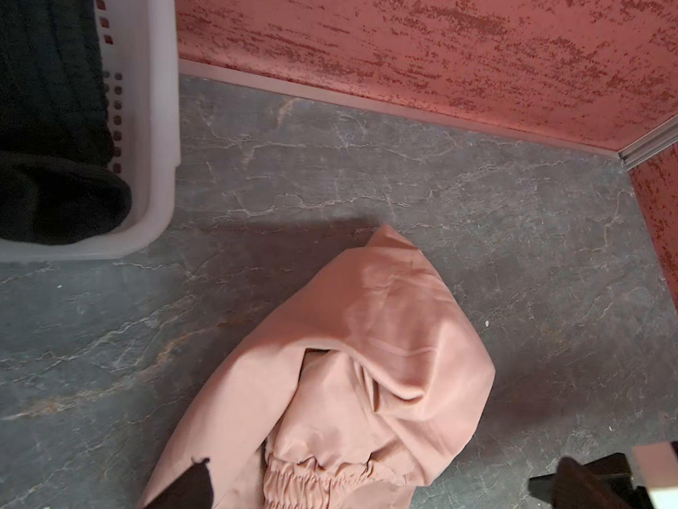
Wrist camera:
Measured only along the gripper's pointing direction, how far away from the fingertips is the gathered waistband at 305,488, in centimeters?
9.0 cm forward.
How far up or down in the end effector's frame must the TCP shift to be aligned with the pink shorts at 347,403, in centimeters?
It's 8.0 cm down in the gripper's frame.
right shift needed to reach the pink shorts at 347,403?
no
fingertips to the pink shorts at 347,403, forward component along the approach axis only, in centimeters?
It's 10.9 cm.
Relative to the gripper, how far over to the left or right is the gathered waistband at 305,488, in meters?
Close to 0.050 m left.
